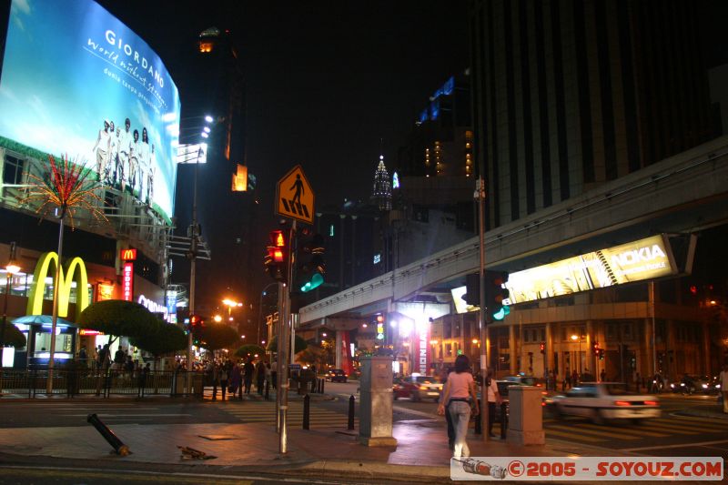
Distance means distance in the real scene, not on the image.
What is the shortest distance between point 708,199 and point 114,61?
151 feet

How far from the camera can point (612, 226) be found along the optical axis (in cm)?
2166

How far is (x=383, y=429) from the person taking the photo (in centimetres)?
1303

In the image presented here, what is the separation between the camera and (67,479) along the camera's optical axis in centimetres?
899

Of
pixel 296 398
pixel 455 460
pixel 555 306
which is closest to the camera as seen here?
pixel 455 460

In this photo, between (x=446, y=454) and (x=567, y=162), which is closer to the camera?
(x=446, y=454)

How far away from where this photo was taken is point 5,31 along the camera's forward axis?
136ft

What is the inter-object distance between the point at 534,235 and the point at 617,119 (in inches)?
1900

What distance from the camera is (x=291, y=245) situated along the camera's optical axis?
11922 mm

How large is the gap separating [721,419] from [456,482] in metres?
16.8

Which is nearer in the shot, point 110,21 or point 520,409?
point 520,409

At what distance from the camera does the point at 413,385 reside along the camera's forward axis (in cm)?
3212

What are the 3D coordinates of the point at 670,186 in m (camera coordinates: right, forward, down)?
(9.12, 19.27, -1.65)

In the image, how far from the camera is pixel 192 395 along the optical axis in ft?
95.0

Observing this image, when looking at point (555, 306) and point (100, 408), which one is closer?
point (100, 408)

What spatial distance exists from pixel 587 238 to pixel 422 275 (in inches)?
653

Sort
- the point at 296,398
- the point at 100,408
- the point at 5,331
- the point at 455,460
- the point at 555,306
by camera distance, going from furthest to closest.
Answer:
the point at 555,306 > the point at 296,398 > the point at 5,331 > the point at 100,408 > the point at 455,460

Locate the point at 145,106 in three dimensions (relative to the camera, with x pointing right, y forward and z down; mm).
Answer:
(-18988, 56094, -11764)

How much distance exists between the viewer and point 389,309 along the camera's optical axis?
48156 millimetres

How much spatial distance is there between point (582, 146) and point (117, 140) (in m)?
46.6

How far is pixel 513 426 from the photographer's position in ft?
45.2

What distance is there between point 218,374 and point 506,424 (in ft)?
67.4

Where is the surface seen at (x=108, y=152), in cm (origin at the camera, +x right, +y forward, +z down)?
(-1990, 5041, -702)
